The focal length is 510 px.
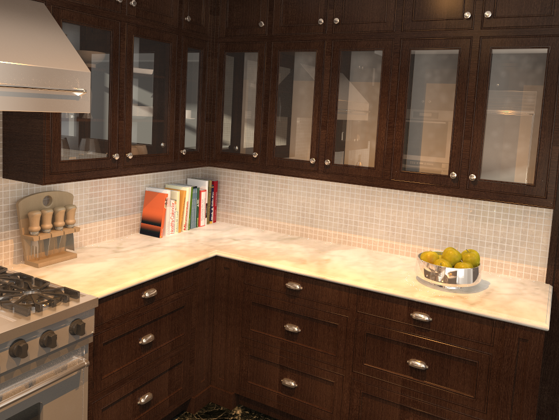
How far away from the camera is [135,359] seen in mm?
2519

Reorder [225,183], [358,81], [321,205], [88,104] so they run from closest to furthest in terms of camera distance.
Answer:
1. [88,104]
2. [358,81]
3. [321,205]
4. [225,183]

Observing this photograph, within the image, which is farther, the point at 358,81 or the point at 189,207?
the point at 189,207

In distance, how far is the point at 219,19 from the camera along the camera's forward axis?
3.09 metres

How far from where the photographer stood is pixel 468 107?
8.08ft

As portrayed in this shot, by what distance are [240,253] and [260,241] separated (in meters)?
0.31

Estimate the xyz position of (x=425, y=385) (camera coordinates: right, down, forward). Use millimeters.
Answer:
(682, 812, 2466)

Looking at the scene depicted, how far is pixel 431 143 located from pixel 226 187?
5.09ft

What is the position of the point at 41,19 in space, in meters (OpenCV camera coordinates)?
(-0.97, -0.77, 2.01)

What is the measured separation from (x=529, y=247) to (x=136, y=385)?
2.11 metres

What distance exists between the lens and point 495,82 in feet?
7.83

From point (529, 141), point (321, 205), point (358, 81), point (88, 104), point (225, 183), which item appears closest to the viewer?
point (88, 104)

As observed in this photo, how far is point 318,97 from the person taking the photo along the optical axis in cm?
284

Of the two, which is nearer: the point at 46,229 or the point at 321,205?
the point at 46,229

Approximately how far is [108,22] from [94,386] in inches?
66.3

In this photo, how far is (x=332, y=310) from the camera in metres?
2.65

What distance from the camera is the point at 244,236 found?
3287 mm

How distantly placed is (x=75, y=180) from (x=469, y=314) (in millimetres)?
1911

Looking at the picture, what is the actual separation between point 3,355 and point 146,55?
1.60m

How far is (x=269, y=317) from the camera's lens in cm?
286

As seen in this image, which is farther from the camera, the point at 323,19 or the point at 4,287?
the point at 323,19

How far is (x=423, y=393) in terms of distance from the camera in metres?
2.48

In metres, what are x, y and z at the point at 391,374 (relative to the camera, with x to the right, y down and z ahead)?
(0.54, 0.79, 2.54)
